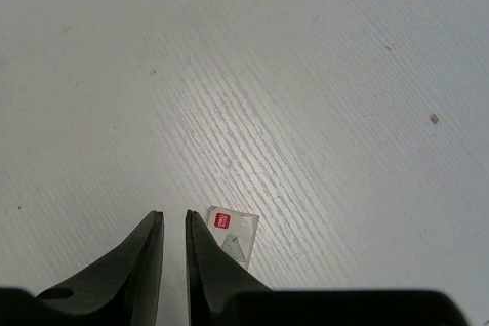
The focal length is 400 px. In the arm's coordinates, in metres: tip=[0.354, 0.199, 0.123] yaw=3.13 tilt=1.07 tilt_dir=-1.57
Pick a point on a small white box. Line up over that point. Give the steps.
Small white box: at (233, 228)
Going straight down, the gripper lands at: (186, 234)
Error right in the image: about 0.029 m
Error up in the image: about 0.003 m
Image right, in the arm's axes = (cos(yaw), sin(yaw)) = (cos(3.13), sin(3.13)) = (-1.000, 0.012)
Image up, in the arm's axes = (-sin(yaw), cos(yaw)) = (-0.012, -1.000)
Move = error right * image right + error up * image up = 0.029 * (-1.000, 0.012) + 0.003 * (-0.012, -1.000) = (-0.029, -0.003) m
New position = tip + move = (0.354, 0.199) + (-0.029, -0.003) = (0.325, 0.196) m
Length of the move = sqrt((-0.029)^2 + (-0.003)^2) = 0.029 m
Already lined up (within 0.02 m)? 0.029 >= 0.02, so no
